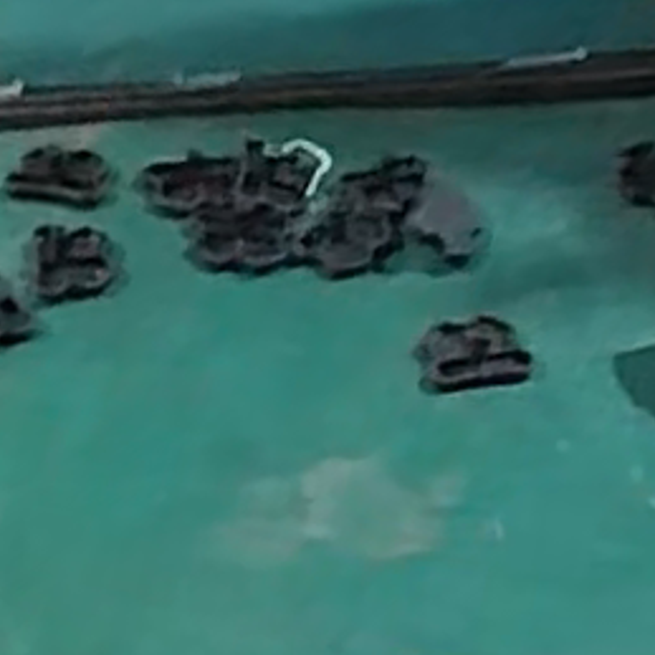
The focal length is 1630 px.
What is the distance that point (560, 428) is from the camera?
1.567ft

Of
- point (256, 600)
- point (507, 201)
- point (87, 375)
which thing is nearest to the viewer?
point (256, 600)

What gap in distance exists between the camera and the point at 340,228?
52.5 cm

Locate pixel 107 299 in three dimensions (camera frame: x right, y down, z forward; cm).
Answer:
(-6.7, -0.8, 50.0)

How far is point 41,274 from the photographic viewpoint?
0.50 metres

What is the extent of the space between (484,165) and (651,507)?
144 millimetres

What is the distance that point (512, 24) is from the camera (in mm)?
612

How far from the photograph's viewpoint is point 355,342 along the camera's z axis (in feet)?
1.62

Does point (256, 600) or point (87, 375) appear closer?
point (256, 600)

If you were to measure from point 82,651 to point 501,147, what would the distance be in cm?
23.4

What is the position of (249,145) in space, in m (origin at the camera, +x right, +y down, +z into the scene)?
(-0.026, -0.060, 0.546)

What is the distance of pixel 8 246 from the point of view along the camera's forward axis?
0.51 metres

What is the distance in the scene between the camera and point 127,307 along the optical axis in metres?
0.50

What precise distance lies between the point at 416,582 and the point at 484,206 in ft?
0.49

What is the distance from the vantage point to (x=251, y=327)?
498mm

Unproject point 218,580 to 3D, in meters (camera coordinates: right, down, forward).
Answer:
(-0.029, 0.068, 0.431)

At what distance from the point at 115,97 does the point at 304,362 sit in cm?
13.7

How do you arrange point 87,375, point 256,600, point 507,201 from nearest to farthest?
point 256,600 → point 87,375 → point 507,201

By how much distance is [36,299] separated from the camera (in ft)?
1.62

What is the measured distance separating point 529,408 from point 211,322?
0.10m

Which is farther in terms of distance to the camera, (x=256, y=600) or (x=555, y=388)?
(x=555, y=388)

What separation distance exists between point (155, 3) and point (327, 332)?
0.18 meters
